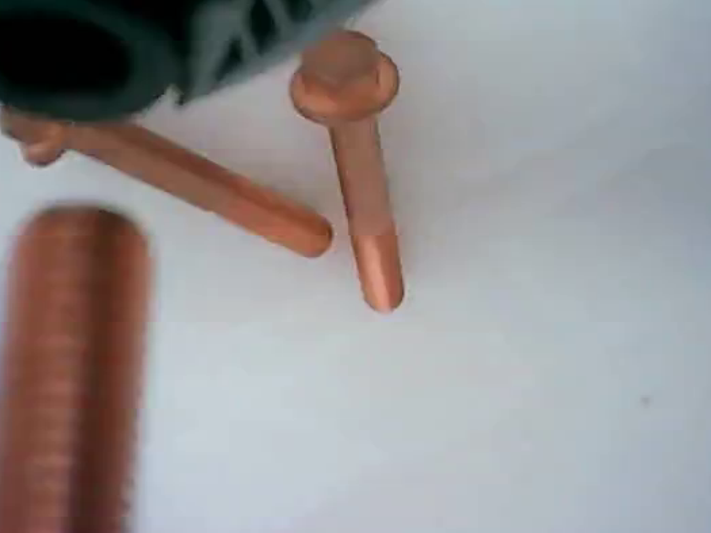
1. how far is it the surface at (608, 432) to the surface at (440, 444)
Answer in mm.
Around 77 millimeters.
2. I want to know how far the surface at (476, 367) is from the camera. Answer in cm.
It's roughly 28.6 centimeters from the lens.
